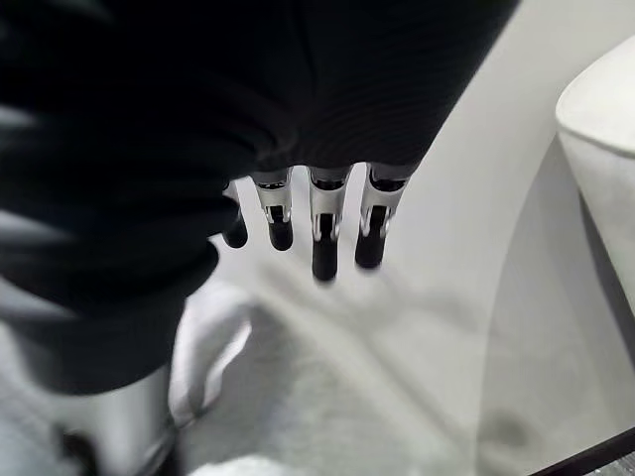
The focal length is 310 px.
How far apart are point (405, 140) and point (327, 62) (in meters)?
0.040

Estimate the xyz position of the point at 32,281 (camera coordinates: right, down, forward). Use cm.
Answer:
(-5.3, 0.6, 6.2)

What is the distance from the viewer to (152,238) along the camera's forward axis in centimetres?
6.4

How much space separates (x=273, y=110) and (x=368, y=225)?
0.397 ft

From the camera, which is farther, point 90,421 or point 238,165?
point 90,421

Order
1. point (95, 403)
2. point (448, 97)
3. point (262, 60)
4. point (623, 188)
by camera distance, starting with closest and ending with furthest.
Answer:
1. point (262, 60)
2. point (448, 97)
3. point (95, 403)
4. point (623, 188)

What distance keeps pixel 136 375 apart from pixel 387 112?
0.113 metres

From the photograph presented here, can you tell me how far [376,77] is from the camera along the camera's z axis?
65mm

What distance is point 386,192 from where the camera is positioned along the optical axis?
0.146m

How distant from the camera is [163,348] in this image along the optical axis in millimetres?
103

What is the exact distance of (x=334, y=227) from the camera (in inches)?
7.79

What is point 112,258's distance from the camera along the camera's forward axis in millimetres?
63

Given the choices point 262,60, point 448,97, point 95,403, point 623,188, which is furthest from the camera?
point 623,188

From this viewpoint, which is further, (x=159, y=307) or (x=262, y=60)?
(x=159, y=307)

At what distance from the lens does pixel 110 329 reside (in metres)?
0.077

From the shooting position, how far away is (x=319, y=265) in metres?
0.212

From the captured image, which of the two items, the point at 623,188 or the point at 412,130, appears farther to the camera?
the point at 623,188

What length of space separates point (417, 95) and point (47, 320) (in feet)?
0.318

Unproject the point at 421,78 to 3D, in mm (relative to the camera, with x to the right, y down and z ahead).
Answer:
(25, -37, 67)

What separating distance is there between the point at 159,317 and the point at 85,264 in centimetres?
2.7

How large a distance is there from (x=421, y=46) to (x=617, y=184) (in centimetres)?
28.8

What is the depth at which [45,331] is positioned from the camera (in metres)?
0.074

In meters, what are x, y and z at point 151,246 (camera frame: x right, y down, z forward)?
(-0.031, -0.001, 0.065)
